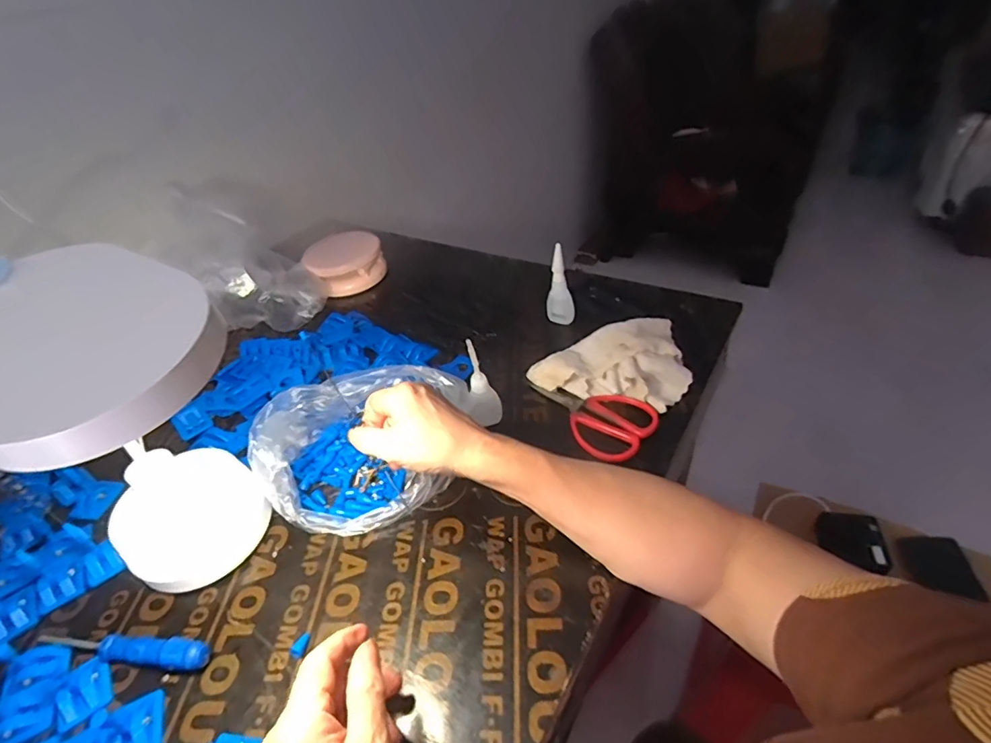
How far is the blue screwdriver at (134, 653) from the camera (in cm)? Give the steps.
Opposite edges: (39, 642), (209, 648)
True span parallel to the image plane ≈ 13.2 cm
Span in pixels = √((209 − 39)² + (648 − 642)²) = 170 px
Focal length ≈ 500 px
Distance = focal length × true span / span in pixels = 500 × 13.2 / 170 = 38.8 cm
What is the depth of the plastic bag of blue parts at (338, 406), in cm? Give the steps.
Opposite edges: (262, 409), (463, 409)
True span parallel to the image plane ≈ 19.5 cm
Span in pixels = 463 − 262 = 201 px
Distance = focal length × true span / span in pixels = 500 × 19.5 / 201 = 48.5 cm
